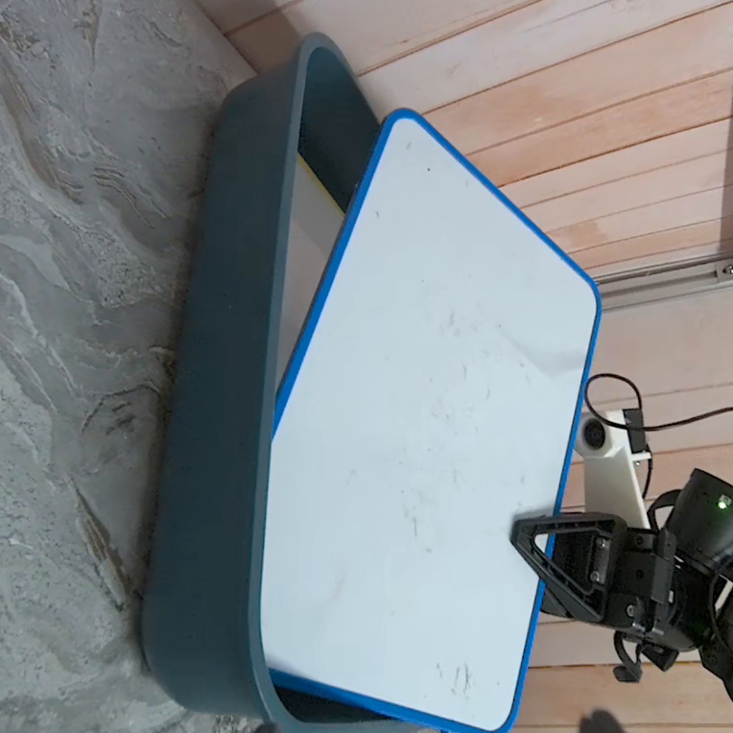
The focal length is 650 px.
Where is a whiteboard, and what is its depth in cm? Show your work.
Position in the image: (429, 391)
Endpoints: (365, 707), (477, 173)
Apparent size = sqrt((477 - 365)**2 + (707 - 173)**2) = 546 px
Real size ~ 28.7 cm
Distance = focal length * real size / apparent size = 650 * 28.7 / 546 = 34.2 cm
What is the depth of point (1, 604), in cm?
22.2
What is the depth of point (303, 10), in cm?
42.0
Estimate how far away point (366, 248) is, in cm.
34.3
